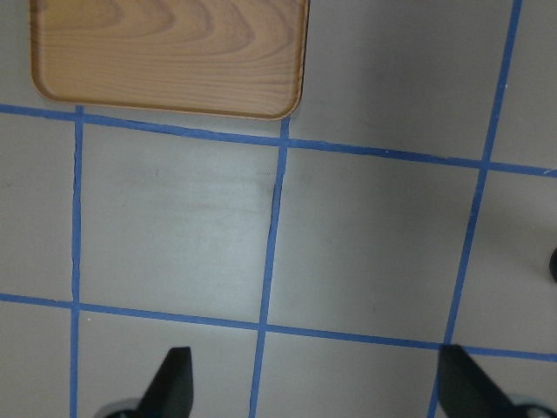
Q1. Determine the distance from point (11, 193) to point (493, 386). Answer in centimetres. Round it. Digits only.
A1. 55

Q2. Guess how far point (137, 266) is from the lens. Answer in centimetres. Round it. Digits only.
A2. 51

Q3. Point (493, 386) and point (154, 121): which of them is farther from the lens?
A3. point (154, 121)

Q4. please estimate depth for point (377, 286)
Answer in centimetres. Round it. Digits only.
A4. 51

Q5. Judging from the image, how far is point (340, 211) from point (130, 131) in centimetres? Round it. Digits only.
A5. 27

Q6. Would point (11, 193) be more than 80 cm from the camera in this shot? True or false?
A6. False.

